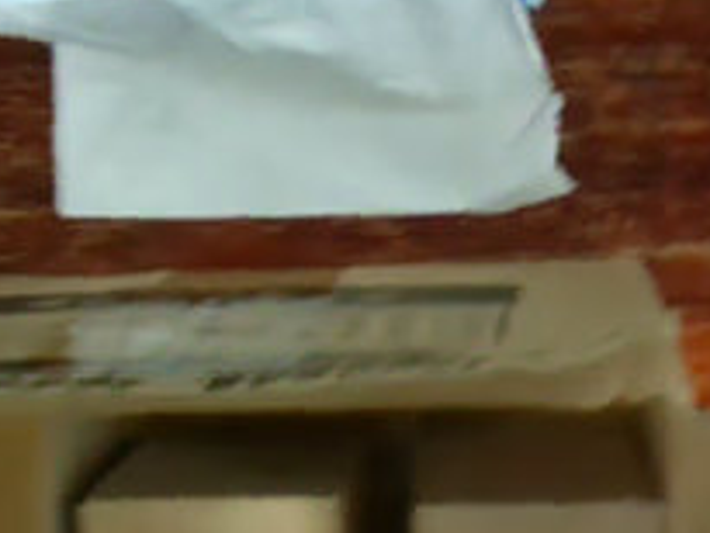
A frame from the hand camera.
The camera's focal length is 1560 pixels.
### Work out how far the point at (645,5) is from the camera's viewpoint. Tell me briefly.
Looks like 41.9 centimetres.

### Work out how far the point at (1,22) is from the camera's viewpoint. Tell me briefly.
Looks like 39.7 centimetres.

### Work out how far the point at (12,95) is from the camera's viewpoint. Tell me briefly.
Looks like 44.3 centimetres.

